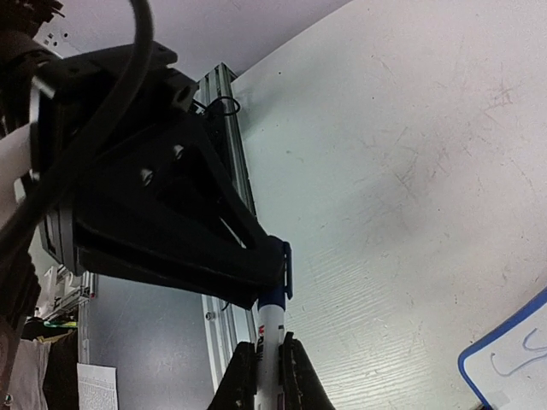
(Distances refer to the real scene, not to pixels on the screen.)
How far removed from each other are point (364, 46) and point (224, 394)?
0.462 metres

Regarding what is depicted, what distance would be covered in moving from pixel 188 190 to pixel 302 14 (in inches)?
20.43

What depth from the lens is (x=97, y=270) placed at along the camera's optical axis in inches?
4.20

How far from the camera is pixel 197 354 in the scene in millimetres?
358

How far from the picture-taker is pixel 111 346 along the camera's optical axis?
1.622 ft

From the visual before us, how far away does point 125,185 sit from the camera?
8.7 centimetres

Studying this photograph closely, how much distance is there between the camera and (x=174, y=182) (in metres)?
0.120

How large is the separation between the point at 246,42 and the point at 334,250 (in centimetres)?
45.0

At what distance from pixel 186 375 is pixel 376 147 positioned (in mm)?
388

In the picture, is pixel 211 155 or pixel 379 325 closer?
pixel 211 155

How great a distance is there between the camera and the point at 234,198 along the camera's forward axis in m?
0.122

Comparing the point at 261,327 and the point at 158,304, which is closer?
the point at 261,327

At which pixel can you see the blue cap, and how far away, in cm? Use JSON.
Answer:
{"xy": [272, 295], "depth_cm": 11.3}

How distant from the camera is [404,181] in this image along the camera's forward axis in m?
0.285

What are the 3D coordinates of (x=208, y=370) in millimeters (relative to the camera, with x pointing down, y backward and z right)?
(213, -337, -76)

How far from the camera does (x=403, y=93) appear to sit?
319 mm

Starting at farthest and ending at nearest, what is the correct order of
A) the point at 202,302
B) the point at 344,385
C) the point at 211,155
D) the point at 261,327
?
the point at 202,302, the point at 344,385, the point at 211,155, the point at 261,327

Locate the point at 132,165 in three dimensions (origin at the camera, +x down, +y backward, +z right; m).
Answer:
(-0.014, -0.092, -0.045)
